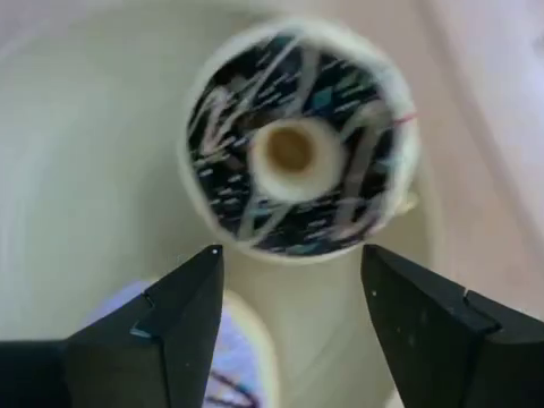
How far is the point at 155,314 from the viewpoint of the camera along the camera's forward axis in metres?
0.065

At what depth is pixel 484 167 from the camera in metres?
0.161

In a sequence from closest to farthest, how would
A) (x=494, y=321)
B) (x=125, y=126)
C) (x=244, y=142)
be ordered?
1. (x=494, y=321)
2. (x=244, y=142)
3. (x=125, y=126)

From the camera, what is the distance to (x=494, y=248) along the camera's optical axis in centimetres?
16.1

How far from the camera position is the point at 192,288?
76 millimetres

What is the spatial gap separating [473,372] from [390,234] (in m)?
0.100

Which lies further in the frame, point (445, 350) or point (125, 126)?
point (125, 126)

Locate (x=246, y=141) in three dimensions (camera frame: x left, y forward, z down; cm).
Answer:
(0.9, 12.6, -2.2)

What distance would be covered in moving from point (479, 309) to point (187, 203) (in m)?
0.118

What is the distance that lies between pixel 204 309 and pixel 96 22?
4.82 inches

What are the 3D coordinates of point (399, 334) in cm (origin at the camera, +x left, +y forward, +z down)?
(-3.0, 8.7, 3.1)

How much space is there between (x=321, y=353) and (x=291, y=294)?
2.7 centimetres

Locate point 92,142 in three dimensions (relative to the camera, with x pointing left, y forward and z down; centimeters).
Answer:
(7.7, 15.6, -2.7)

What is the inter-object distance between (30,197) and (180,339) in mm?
130

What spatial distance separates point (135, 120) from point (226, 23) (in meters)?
0.055

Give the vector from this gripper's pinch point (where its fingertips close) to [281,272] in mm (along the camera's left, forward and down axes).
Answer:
(4, 49, 12)

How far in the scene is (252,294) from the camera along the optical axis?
0.159 m

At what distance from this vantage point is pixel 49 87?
14.7 centimetres

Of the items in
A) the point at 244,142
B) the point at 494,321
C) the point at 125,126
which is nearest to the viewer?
the point at 494,321

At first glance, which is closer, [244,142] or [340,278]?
[244,142]

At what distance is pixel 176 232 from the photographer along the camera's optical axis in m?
0.158

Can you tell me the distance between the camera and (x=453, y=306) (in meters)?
0.070

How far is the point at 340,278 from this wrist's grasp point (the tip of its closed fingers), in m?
0.054

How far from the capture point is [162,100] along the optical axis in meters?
0.156

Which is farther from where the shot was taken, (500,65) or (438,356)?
(500,65)

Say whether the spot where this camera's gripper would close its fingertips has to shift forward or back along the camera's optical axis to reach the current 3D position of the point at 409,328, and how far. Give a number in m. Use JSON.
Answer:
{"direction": "back", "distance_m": 0.027}

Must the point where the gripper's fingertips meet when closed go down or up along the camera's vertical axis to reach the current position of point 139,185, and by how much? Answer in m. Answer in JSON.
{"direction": "up", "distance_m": 0.026}
